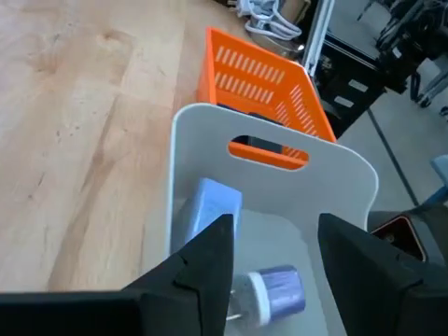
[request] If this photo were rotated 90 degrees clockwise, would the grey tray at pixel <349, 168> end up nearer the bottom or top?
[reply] bottom
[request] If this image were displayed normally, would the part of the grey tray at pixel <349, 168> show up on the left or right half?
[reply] right
